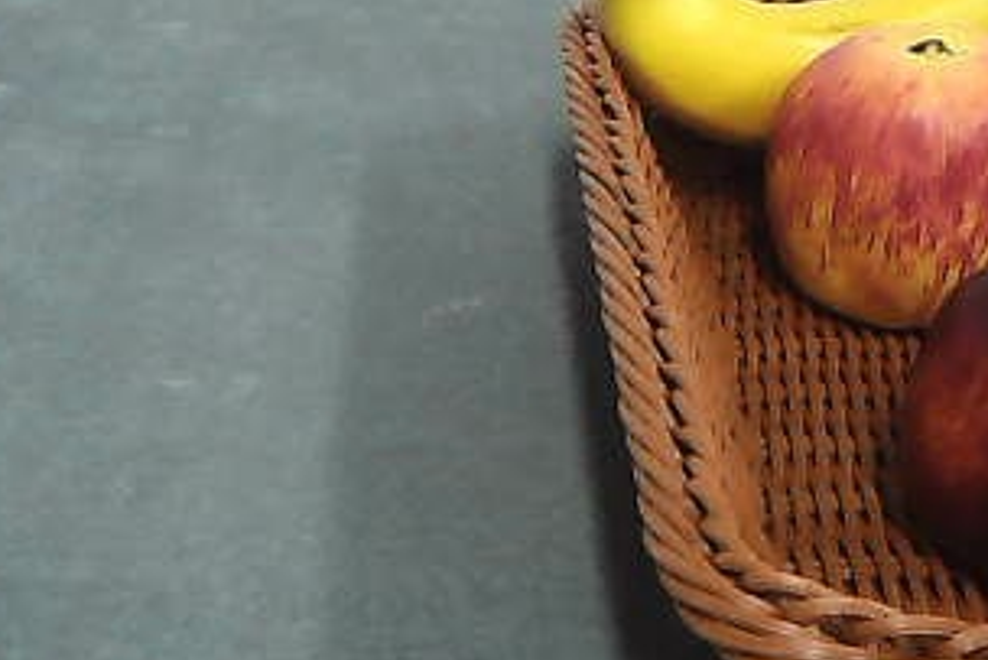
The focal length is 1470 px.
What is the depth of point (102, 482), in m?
0.336
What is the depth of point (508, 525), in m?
0.325
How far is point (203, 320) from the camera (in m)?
0.396
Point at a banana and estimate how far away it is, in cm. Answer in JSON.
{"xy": [716, 56], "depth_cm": 38.9}
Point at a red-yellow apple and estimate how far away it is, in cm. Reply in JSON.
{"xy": [911, 177], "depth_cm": 34.0}
